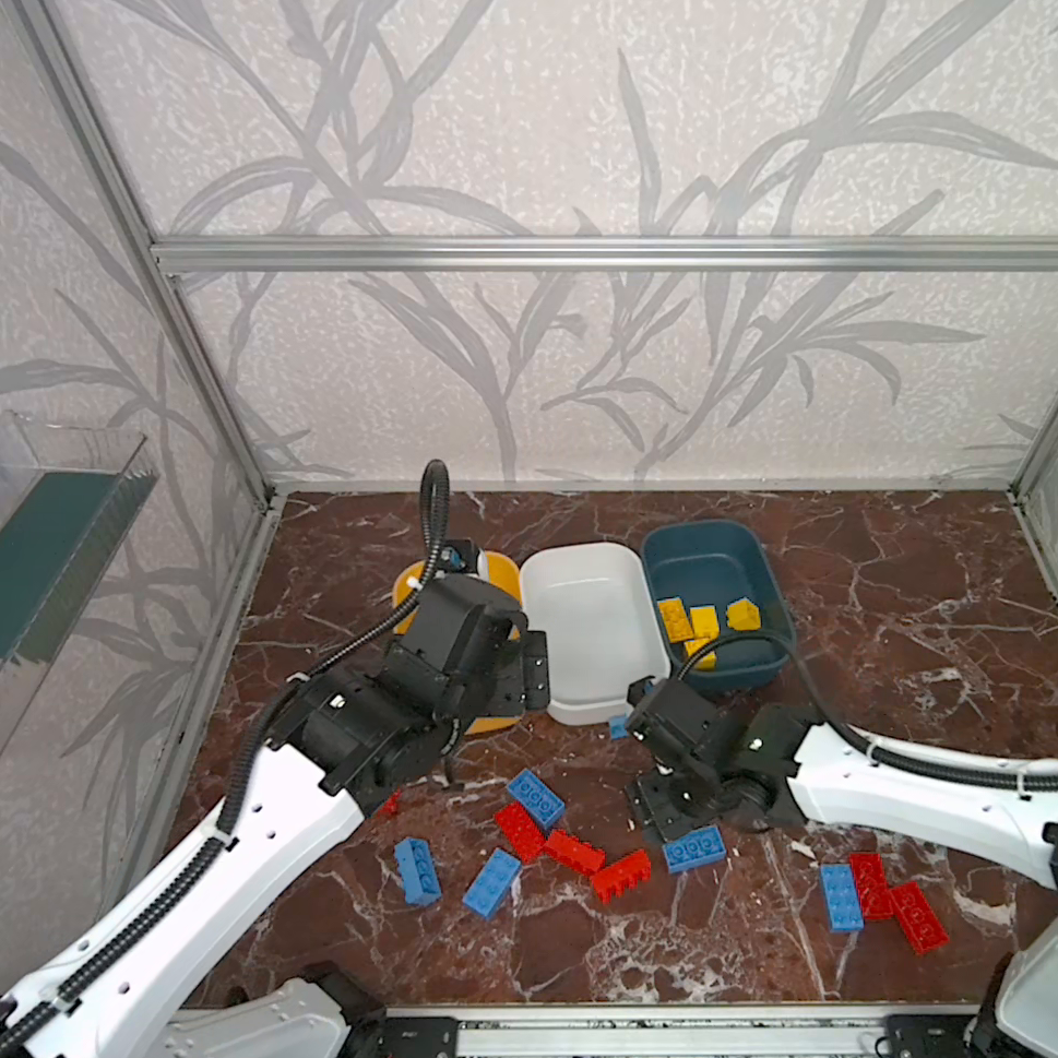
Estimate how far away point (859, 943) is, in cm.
81.9
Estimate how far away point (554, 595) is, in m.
1.074
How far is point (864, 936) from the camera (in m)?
0.821
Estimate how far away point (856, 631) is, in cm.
106.6
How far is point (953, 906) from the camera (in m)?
0.845
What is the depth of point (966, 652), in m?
1.047
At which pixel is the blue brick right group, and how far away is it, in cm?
(841, 892), 83.9 cm
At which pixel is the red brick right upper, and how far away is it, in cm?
(874, 883), 84.0 cm
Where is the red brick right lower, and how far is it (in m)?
(922, 926), 0.813 m
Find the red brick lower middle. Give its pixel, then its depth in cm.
(620, 878), 83.6 cm
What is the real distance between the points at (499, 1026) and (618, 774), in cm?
28.2
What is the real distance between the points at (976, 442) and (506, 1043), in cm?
102.0
